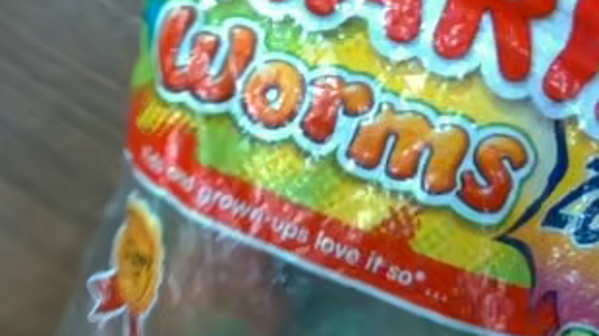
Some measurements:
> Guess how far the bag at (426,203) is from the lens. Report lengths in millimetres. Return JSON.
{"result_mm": 102}
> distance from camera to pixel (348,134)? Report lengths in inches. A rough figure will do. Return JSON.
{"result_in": 4}
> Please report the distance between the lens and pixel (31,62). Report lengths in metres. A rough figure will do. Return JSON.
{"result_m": 0.14}
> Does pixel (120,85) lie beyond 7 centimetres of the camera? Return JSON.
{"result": true}
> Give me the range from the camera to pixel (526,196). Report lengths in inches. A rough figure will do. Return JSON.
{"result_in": 4}
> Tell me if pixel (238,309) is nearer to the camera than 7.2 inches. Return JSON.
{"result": true}
